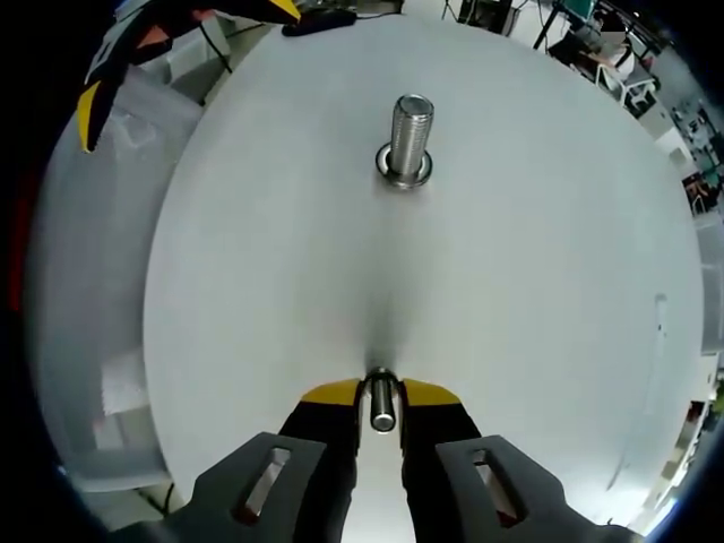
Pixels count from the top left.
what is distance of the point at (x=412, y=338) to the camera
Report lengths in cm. Roughly 13.8 centimetres from the viewpoint.
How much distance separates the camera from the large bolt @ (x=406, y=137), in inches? Its depth is about 4.1 inches.
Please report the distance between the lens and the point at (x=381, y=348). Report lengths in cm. 13.8 centimetres, roughly.
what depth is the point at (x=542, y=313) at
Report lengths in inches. Maybe 5.4 inches.
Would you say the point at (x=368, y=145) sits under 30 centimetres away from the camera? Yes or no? yes
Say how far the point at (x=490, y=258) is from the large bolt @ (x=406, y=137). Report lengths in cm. Somewhere around 9.3 centimetres.
